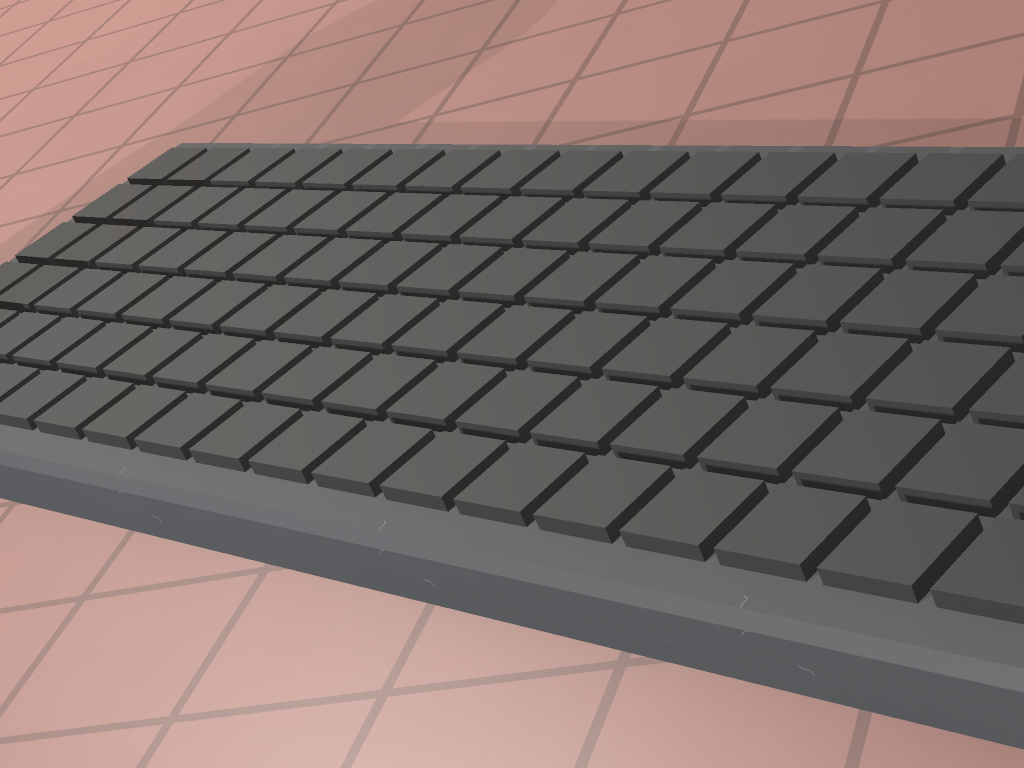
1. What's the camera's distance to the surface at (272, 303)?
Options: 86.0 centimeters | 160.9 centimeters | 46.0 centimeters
46.0 centimeters
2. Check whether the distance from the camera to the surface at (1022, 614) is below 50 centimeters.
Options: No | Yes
Yes
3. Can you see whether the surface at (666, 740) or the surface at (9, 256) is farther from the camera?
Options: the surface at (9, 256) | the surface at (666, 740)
the surface at (9, 256)
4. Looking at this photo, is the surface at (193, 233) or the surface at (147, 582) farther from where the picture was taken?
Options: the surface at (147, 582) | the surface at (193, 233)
the surface at (193, 233)
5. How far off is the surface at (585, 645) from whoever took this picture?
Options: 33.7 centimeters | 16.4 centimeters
33.7 centimeters
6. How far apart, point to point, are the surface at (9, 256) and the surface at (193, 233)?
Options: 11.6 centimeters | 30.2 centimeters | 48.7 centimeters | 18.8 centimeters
11.6 centimeters
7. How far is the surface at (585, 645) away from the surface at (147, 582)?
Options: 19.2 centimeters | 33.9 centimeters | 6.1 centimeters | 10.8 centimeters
10.8 centimeters
